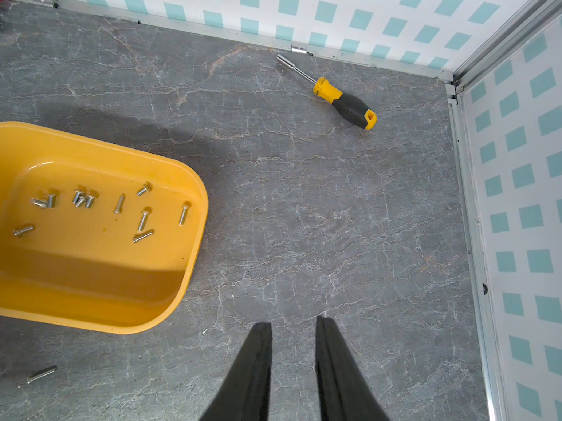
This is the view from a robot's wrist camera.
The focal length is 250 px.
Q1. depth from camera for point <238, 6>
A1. 0.393 m, roughly.

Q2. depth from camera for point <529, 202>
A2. 0.357 m, roughly.

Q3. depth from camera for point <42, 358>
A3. 0.283 m, roughly.

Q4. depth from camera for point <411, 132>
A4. 0.408 m, roughly.

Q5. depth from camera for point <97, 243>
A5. 0.310 m, roughly.

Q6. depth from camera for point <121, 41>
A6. 0.372 m, roughly.

